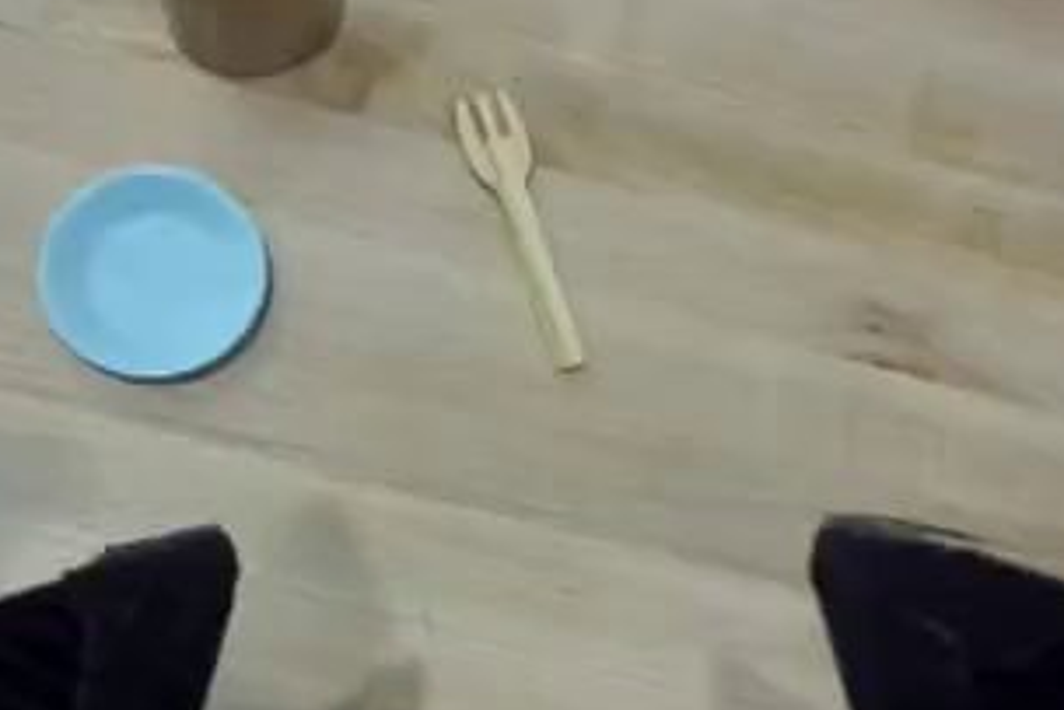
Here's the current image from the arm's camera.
Hey, how wide's the blue plate? Round it. Reply in plain English.
=> Just about 0.08 metres.
camera to the blue plate distance pls
Round it. Reply in plain English.
=> Around 0.46 metres.
How far does the fork @ (491, 131) sit from the blue plate @ (152, 250)? Round it. Reply in plain English.
=> 0.13 metres or so.
